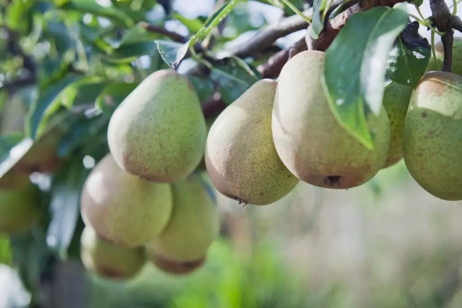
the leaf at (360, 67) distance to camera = 40cm
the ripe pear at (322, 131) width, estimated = 7cm
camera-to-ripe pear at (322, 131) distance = 43cm
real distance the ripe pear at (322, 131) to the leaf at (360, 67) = 5cm
